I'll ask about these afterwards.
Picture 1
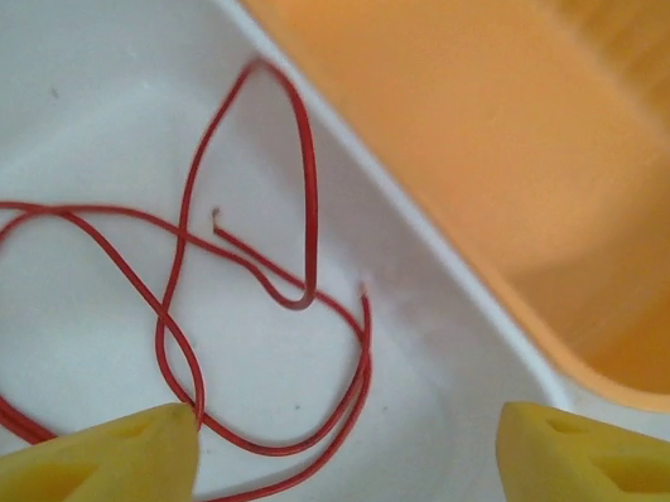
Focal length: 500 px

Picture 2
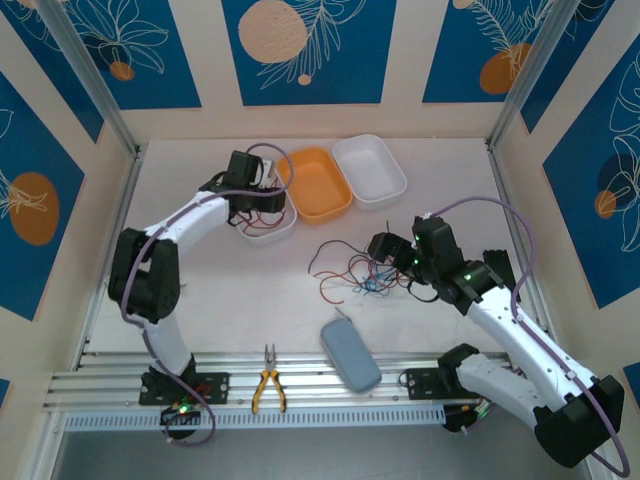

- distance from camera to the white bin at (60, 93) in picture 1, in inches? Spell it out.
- Eight inches.
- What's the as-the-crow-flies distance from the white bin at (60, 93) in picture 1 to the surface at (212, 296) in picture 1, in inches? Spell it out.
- Four inches.
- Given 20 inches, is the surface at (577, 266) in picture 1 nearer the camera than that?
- Yep.
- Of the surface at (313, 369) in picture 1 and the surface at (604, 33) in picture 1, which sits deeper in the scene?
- The surface at (604, 33) in picture 1.
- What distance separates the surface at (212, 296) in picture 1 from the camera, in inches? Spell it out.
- Eight inches.
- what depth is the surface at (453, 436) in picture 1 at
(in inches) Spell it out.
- Eight inches.
